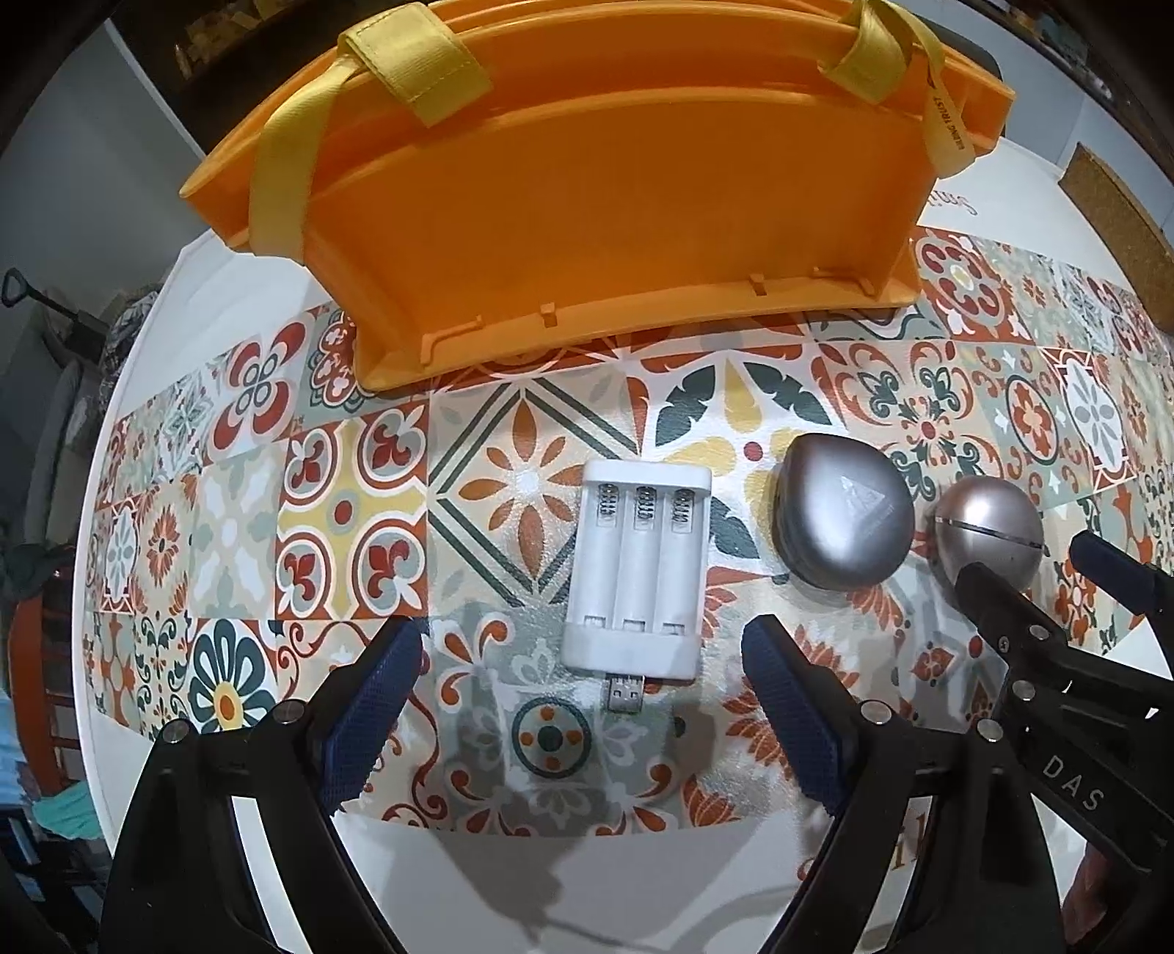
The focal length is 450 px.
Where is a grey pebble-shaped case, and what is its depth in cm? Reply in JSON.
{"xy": [844, 519], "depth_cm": 13.2}
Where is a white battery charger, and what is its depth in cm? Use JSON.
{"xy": [635, 573], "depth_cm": 15.8}
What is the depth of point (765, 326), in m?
0.189
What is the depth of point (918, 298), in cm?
16.5
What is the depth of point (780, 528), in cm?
15.1
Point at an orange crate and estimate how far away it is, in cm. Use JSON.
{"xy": [617, 184], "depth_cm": 12.0}
